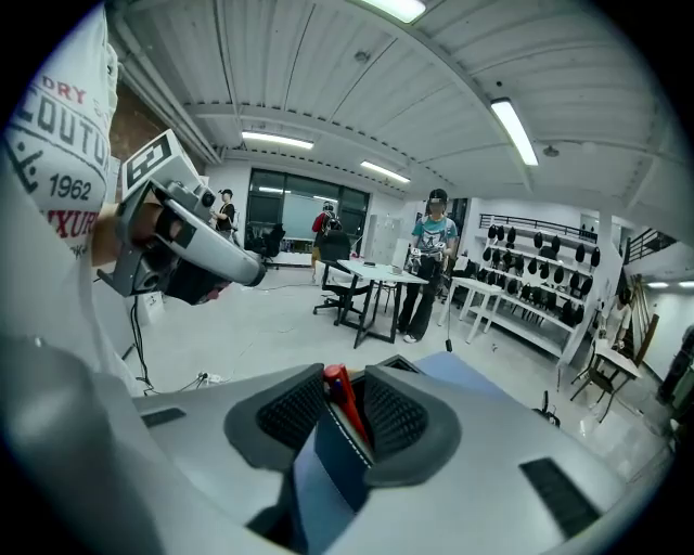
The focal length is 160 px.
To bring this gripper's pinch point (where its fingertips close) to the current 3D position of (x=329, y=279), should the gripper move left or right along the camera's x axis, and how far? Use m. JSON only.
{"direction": "left", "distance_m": 0.202}

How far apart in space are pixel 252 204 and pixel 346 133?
2.741 meters

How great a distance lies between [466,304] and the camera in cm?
249.6

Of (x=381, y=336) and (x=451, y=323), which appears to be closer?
(x=381, y=336)

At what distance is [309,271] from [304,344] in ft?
9.055

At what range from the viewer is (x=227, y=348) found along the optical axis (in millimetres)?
1167

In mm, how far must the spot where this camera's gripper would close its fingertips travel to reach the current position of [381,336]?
1723

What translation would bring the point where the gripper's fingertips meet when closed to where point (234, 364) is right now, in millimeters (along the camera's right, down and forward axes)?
(-861, 594, 930)

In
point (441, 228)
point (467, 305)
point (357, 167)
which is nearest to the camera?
point (441, 228)

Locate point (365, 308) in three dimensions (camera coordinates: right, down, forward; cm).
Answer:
(16.5, 24.4, 143.4)

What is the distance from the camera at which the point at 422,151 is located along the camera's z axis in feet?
7.656

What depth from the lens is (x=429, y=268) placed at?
1.531 metres

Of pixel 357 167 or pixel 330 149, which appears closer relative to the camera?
pixel 330 149

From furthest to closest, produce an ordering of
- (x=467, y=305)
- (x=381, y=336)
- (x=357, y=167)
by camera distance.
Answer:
1. (x=357, y=167)
2. (x=467, y=305)
3. (x=381, y=336)

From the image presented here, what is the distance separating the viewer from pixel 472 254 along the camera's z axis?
4.229m

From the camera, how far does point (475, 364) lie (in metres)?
1.380

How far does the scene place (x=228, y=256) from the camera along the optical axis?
0.110 m

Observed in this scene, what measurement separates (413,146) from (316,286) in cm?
313.0

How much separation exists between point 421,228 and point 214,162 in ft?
14.690

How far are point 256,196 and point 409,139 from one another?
3.542 m

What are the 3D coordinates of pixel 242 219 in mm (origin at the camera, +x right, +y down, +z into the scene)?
(-2538, -1490, 3428)

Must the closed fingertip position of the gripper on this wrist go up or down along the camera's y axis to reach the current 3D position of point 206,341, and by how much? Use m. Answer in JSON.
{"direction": "down", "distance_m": 0.497}

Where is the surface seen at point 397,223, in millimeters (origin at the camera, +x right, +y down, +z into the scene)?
(1473, -1686, 4558)

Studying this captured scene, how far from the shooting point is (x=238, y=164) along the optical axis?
9.708ft

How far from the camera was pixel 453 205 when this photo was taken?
4.363 meters

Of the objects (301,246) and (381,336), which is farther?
(301,246)

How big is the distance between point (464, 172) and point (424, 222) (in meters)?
2.504
